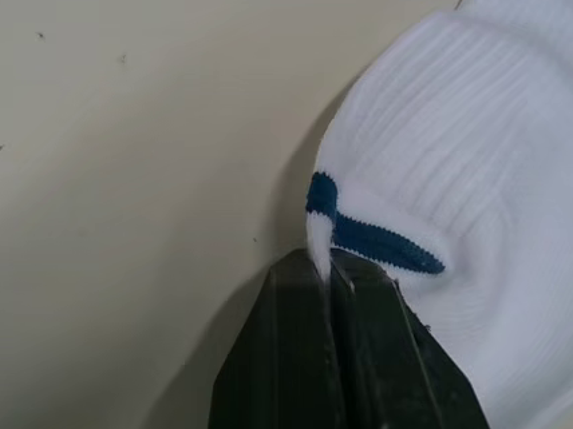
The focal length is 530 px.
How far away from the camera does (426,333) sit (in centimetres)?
7.2

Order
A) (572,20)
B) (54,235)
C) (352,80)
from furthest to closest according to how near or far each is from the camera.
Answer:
(572,20) > (352,80) > (54,235)

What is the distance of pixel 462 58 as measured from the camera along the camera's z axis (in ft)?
0.426

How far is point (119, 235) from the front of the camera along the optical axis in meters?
0.094

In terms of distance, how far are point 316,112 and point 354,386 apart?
0.069 meters

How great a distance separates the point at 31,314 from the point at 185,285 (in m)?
0.026

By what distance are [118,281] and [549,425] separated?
8.7cm

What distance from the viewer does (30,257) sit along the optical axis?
88 mm

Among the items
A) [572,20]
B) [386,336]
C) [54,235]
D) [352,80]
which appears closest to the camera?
[386,336]

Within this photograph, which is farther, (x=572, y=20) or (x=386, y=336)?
(x=572, y=20)

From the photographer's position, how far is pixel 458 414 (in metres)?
0.061

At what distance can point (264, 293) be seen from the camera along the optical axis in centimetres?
7.8

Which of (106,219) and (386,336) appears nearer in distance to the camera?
(386,336)

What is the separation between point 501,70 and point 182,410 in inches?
4.24

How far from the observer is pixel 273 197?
0.105m

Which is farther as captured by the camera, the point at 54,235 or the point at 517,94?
the point at 517,94

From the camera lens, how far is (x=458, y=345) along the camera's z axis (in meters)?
0.098

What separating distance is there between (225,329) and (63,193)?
3.9cm

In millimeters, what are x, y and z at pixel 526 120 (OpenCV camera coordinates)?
(57, -22, 126)

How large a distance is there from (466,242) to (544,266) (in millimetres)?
19

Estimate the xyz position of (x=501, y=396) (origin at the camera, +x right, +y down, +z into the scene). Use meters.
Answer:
(0.039, 0.033, 0.097)

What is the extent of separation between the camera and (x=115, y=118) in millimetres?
104

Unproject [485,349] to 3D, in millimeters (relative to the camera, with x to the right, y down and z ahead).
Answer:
(37, 25, 99)
